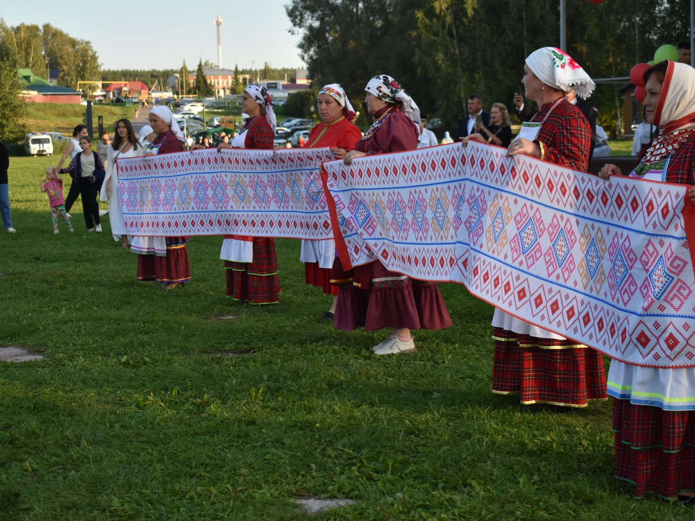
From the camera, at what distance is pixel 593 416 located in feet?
16.4

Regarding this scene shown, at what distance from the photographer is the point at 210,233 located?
8666 mm

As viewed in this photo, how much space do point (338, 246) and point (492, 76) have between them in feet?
133

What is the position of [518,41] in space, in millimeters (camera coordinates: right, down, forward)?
(9021, -11593, 44140)

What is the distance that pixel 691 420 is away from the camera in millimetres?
3685

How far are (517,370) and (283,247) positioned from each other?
30.0ft

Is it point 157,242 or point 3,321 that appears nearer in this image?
point 3,321

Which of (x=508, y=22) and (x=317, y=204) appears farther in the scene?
(x=508, y=22)

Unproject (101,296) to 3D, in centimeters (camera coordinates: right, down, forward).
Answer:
(-274, 41, 931)

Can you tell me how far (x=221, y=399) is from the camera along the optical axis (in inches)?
217

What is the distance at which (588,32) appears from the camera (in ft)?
132

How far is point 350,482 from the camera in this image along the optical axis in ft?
13.6

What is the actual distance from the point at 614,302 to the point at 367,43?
53.9m

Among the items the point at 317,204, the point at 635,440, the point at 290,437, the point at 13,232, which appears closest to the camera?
the point at 635,440

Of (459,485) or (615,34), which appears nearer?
(459,485)

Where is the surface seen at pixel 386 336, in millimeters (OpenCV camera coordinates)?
(338, 654, 7208)

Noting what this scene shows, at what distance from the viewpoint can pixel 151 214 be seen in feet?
30.5

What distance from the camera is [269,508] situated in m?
3.87

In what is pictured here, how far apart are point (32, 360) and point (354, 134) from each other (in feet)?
10.8

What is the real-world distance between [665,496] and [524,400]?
4.27 feet

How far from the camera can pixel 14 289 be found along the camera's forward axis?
9884 mm

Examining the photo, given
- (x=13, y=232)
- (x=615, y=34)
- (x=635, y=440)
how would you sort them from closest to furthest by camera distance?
(x=635, y=440) → (x=13, y=232) → (x=615, y=34)

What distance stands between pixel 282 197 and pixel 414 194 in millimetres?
2430
